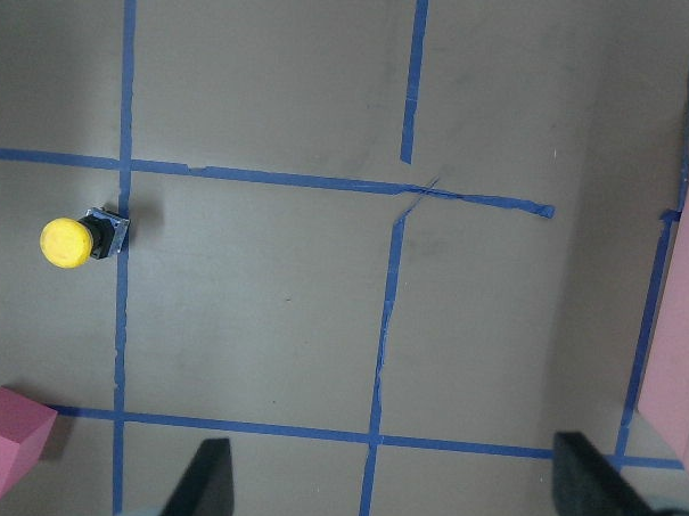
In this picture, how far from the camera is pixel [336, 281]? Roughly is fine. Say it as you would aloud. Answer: forty-eight centimetres
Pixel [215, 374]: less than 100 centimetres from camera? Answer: yes
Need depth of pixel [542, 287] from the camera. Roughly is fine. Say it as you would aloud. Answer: forty-seven centimetres
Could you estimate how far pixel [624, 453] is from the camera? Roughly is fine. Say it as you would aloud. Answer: fifty centimetres
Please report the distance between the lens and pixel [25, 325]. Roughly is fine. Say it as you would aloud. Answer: forty-nine centimetres
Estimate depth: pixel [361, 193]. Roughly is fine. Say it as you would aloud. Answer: forty-six centimetres
